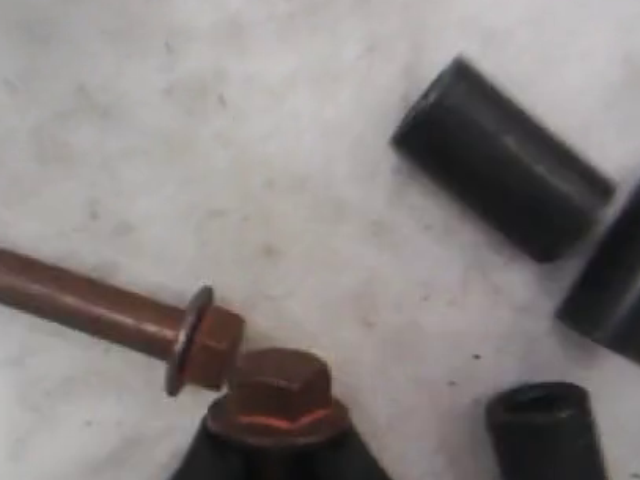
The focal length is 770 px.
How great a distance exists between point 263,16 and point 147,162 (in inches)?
1.22

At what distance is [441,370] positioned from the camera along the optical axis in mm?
138

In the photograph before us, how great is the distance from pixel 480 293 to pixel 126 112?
68 mm

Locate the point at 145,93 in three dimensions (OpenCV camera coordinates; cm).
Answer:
(-2.9, -2.4, 12.7)

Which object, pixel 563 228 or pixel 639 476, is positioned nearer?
pixel 563 228

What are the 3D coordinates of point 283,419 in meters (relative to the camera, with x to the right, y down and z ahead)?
(-0.005, 0.024, 0.100)

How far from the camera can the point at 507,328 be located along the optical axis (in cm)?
13.8

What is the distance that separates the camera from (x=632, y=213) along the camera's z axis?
12.5cm

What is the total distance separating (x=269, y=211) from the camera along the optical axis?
132 mm

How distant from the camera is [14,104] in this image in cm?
12.6

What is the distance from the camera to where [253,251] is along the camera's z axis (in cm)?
13.3

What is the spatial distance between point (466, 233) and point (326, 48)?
0.130 ft

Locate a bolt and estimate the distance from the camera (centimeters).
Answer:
[277,391], 10.0 centimeters

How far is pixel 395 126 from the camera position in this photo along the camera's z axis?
13.1 centimetres

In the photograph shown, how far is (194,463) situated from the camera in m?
0.096

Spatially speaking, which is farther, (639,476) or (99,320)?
(639,476)

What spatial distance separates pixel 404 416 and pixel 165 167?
0.201 feet
